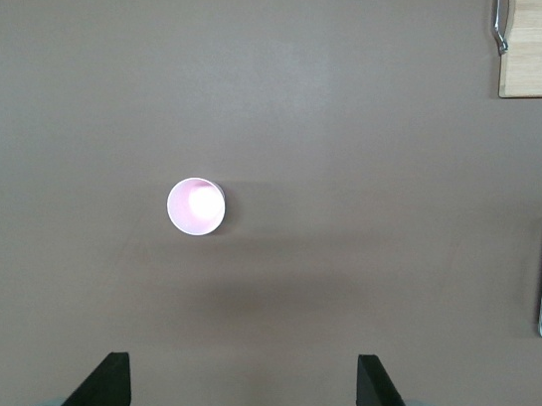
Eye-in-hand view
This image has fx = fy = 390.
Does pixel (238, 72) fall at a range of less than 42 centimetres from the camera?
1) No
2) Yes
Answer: 1) No
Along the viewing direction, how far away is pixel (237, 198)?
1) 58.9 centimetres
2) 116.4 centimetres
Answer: 1) 58.9 centimetres
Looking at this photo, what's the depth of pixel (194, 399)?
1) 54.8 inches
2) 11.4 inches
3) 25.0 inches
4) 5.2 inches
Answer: 3) 25.0 inches
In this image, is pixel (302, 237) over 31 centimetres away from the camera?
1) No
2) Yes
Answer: 2) Yes
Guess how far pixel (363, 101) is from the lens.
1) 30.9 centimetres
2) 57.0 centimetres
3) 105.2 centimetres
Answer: 2) 57.0 centimetres
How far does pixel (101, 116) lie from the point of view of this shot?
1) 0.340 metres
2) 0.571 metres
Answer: 2) 0.571 metres
